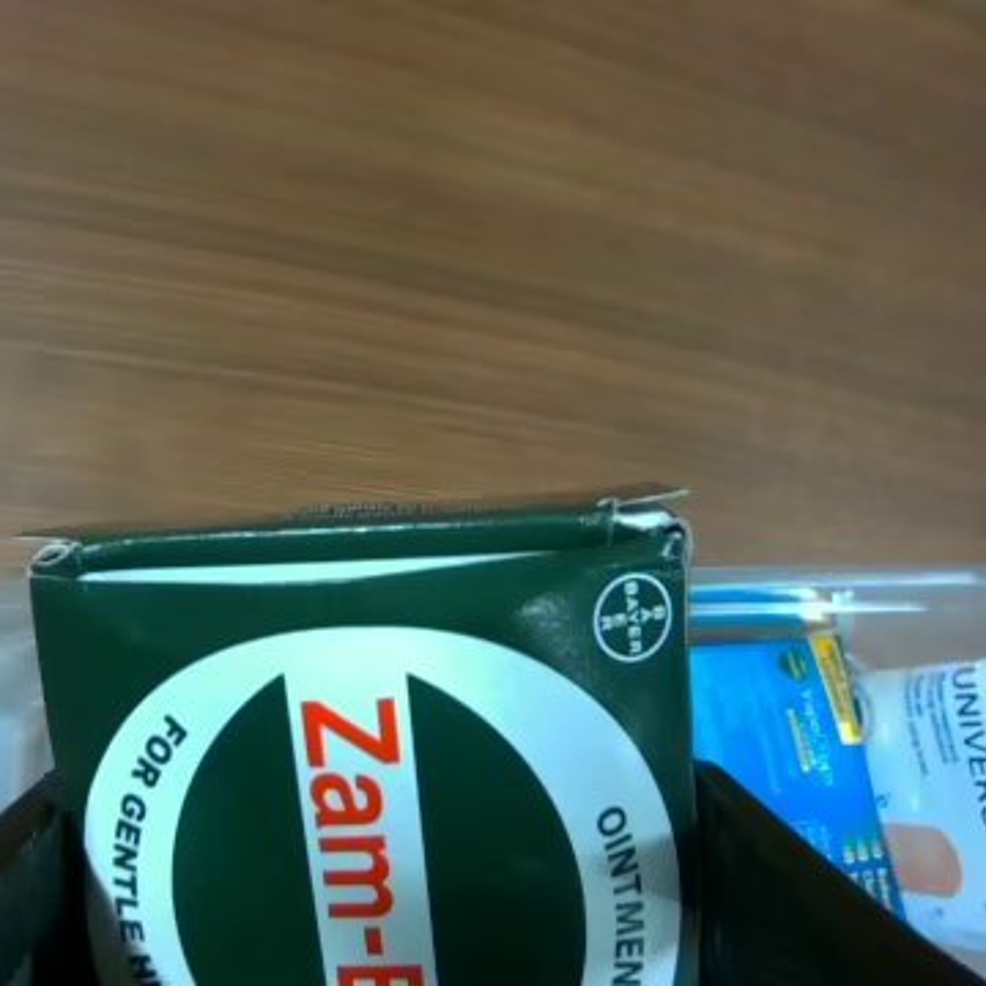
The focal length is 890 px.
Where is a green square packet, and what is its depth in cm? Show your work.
Pixel: (368, 686)
Edge pixels: (54, 750), (689, 736)
Apparent span = √((689 − 54)² + (750 − 736)²) = 635 px
Actual span ≈ 5.5 cm
Depth = focal length × actual span ÷ apparent span = 890 × 5.5 ÷ 635 = 7.7 cm
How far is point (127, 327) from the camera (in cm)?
29.4
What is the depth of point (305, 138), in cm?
33.5
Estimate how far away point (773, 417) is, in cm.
35.1
